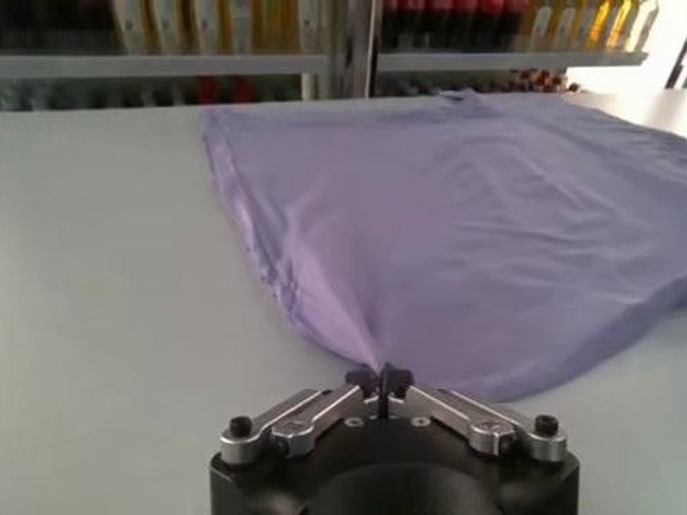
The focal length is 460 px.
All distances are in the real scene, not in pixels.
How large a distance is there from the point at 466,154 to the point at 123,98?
3.233 feet

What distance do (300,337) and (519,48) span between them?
1.225 m

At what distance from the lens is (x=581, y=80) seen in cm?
161.2

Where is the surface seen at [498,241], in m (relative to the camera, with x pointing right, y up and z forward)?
(0.119, 0.012, 0.353)

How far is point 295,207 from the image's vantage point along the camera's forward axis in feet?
1.200

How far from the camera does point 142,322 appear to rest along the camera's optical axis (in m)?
0.267

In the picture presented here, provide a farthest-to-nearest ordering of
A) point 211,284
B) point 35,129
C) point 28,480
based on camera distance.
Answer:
point 35,129 → point 211,284 → point 28,480

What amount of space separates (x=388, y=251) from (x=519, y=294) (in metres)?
0.093

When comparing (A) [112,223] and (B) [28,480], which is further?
(A) [112,223]

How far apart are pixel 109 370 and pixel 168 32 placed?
2.946 feet

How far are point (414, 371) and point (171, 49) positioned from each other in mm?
941

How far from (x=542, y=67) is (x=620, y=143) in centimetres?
82.2

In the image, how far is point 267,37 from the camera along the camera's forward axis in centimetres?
101.4

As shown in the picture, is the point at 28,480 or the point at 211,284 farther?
the point at 211,284

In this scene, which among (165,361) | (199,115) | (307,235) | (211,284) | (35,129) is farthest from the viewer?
(199,115)

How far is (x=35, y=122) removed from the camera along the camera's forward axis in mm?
467

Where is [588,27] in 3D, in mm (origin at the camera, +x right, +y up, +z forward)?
(660, 619, 1234)

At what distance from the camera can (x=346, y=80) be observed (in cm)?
102.5

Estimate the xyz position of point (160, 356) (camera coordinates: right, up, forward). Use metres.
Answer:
(-0.099, -0.053, 0.249)

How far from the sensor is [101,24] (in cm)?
91.0

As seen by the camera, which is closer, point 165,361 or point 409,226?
point 165,361

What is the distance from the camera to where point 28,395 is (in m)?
0.224

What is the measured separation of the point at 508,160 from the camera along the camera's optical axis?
1.565 ft
